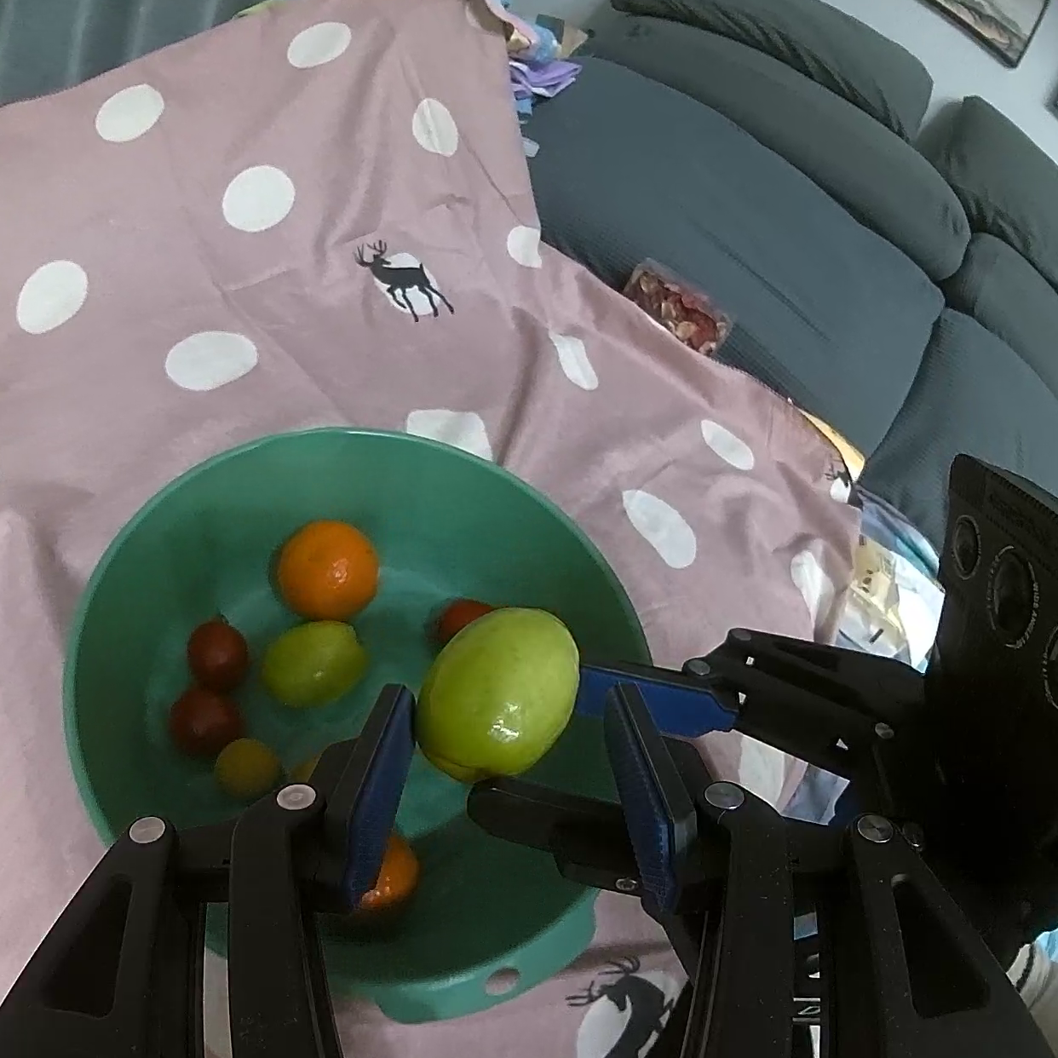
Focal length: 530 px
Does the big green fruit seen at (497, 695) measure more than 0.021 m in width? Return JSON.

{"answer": true}

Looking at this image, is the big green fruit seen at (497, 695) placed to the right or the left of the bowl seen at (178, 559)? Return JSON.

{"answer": "right"}

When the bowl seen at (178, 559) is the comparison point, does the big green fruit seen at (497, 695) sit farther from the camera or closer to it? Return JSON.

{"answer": "closer"}

